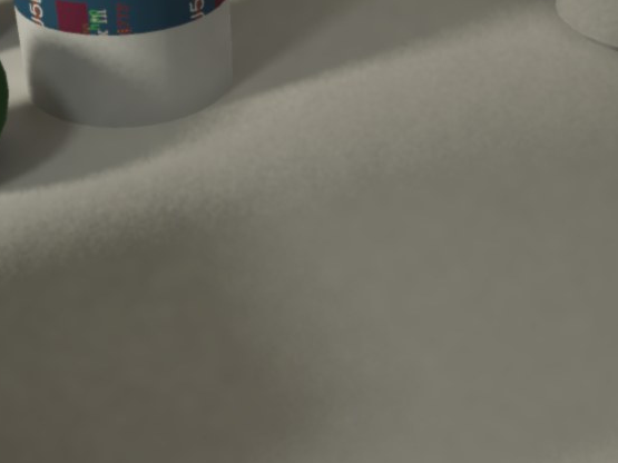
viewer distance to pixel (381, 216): 41.8 centimeters
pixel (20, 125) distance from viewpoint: 47.4 centimeters
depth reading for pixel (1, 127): 42.6 centimeters
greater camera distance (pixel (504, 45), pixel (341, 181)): pixel (504, 45)
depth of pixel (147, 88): 46.4 centimeters
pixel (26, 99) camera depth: 49.2 centimeters
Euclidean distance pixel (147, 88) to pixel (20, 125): 5.5 centimeters
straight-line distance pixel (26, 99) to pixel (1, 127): 6.9 centimeters
